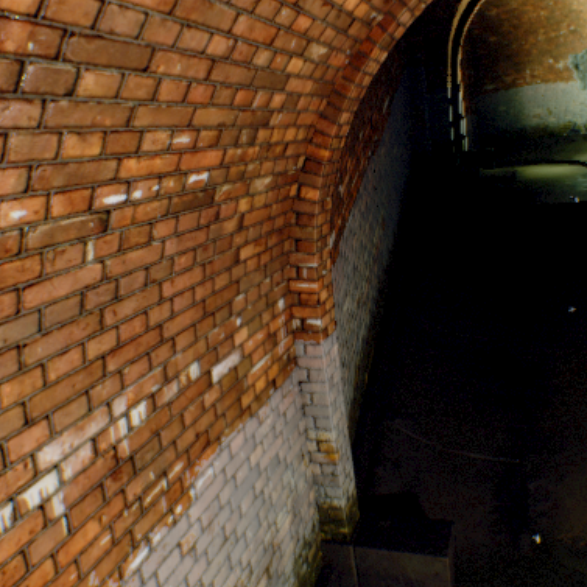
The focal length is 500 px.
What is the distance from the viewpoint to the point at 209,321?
2582mm

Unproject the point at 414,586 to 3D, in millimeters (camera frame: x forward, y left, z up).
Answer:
(3702, -900, -2059)

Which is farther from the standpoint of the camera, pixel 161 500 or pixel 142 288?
pixel 161 500

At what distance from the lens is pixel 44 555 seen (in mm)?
1872

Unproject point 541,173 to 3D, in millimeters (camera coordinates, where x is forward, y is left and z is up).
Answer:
(10891, -5932, 2872)

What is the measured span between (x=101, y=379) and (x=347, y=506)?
8.22 ft

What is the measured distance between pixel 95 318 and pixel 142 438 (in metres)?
0.61

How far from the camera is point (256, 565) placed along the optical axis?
3.11 m

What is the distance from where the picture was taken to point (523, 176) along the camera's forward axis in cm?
1077

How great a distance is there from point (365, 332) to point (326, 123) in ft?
8.41

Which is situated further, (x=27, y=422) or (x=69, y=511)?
(x=69, y=511)

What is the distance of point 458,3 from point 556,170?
14.9ft

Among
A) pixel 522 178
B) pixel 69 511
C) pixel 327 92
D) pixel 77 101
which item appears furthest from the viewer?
pixel 522 178

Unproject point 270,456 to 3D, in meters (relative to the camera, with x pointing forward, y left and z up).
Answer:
(3.25, 0.11, -0.98)

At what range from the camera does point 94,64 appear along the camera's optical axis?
4.49 feet

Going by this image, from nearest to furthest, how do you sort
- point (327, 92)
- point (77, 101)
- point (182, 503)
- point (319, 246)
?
point (77, 101)
point (182, 503)
point (327, 92)
point (319, 246)

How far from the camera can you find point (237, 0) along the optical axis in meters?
1.61

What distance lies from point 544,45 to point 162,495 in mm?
15950

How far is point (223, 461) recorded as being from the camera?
2.80 meters

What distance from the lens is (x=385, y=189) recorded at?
5826 mm

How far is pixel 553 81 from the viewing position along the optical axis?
535 inches

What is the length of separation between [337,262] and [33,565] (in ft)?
9.71

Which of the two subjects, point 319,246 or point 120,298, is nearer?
point 120,298
